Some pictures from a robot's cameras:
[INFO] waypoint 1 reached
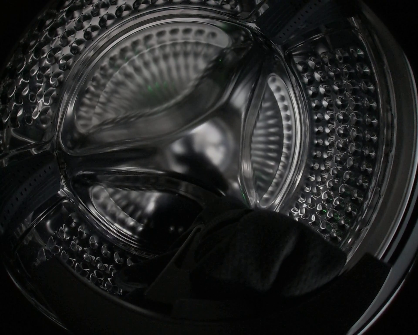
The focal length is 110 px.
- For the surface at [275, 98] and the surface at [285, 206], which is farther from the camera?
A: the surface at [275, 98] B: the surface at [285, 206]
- B
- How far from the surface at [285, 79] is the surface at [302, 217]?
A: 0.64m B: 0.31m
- B
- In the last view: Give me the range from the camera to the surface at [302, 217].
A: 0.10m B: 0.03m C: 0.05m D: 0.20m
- D
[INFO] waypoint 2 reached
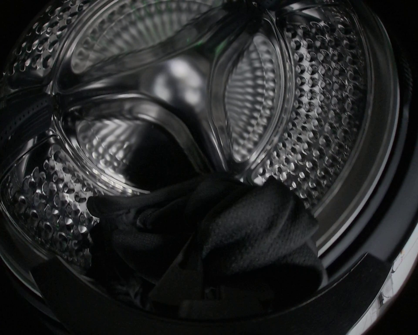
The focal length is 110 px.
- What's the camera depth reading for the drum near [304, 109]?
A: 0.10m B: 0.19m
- B
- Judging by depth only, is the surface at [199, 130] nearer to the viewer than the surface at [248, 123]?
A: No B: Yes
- B
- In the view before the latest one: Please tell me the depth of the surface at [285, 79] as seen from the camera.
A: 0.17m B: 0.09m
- A
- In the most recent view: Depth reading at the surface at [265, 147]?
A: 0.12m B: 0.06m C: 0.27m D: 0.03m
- C
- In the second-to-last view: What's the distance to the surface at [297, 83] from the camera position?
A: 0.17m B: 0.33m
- A
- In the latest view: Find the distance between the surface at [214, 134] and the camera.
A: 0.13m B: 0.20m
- B
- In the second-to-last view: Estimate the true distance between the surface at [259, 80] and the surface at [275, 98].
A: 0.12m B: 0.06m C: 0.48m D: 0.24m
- B
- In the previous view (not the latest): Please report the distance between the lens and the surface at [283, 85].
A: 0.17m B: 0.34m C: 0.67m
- A
